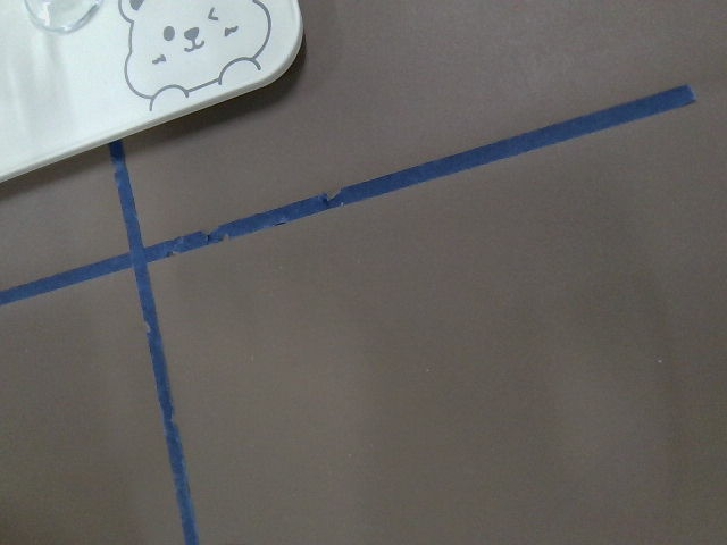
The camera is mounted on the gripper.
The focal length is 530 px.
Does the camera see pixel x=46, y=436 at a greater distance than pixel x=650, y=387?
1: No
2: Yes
2
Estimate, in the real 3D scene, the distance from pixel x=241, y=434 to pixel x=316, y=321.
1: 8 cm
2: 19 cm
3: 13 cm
1
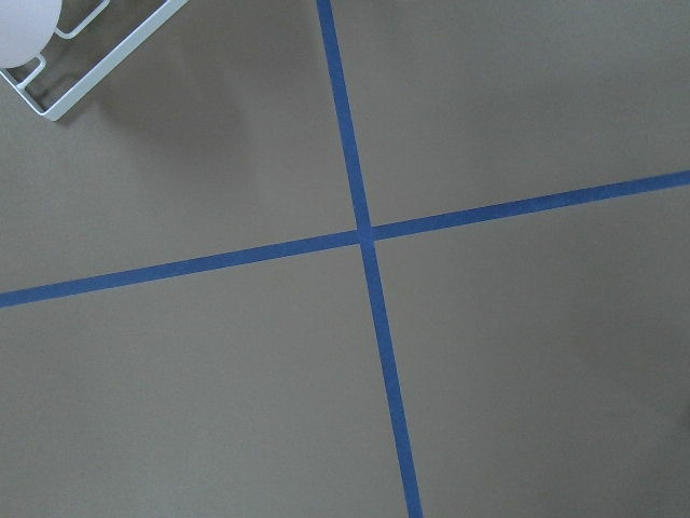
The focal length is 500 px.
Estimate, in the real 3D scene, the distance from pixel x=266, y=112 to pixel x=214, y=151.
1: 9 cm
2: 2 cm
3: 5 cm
3
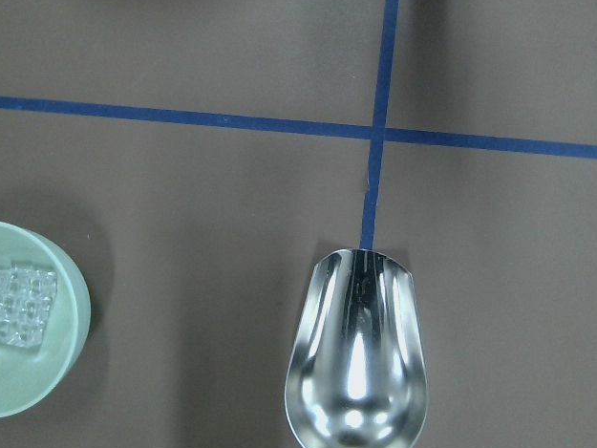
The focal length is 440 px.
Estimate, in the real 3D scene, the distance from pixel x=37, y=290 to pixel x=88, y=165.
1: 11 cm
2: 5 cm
1
